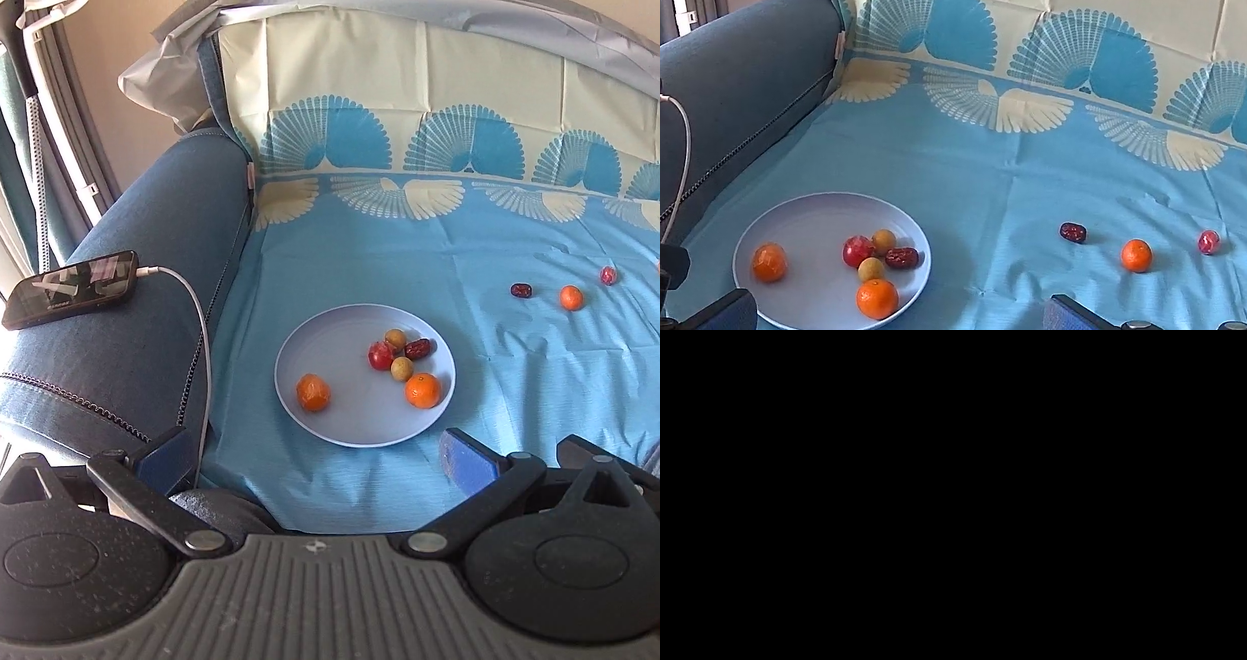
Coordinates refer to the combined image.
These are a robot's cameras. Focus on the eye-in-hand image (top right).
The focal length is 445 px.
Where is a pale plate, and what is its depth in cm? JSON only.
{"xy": [798, 316], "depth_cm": 39.8}
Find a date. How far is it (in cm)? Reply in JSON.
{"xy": [1073, 232], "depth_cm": 48.8}
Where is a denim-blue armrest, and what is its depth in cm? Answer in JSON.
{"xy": [739, 79], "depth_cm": 56.2}
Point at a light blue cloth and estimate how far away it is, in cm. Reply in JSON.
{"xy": [1023, 209], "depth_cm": 54.2}
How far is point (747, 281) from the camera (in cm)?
41.6
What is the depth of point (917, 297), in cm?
42.9
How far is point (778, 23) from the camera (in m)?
0.667
